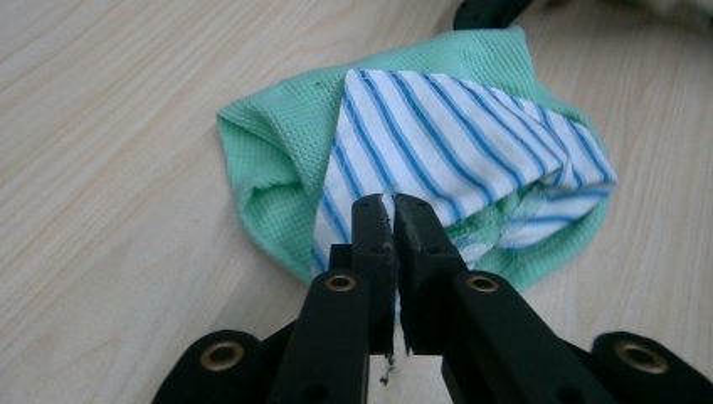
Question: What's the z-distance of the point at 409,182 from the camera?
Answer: Its depth is about 15.1cm.

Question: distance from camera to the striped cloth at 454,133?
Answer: I'd estimate 16.2cm.

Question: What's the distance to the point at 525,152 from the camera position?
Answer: Looks like 14.6cm.

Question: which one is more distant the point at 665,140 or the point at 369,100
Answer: The farther one is the point at 665,140.

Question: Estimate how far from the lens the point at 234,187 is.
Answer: Maybe 16.3cm.

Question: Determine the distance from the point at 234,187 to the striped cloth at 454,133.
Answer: Roughly 10.1cm.

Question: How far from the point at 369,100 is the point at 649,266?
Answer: 15.9cm

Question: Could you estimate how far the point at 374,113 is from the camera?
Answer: Depth: 16.7cm.

